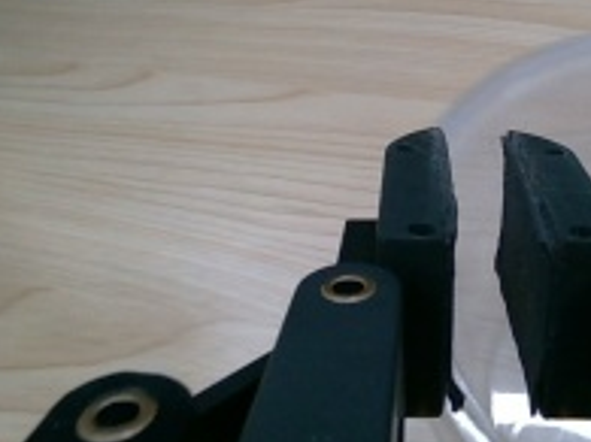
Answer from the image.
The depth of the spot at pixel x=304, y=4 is 28.1 cm.
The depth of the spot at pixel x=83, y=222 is 22.4 cm.
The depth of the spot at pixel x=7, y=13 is 31.2 cm.
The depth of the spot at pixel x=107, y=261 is 21.2 cm.
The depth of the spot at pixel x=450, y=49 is 24.5 cm.
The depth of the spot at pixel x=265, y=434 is 5.6 cm.
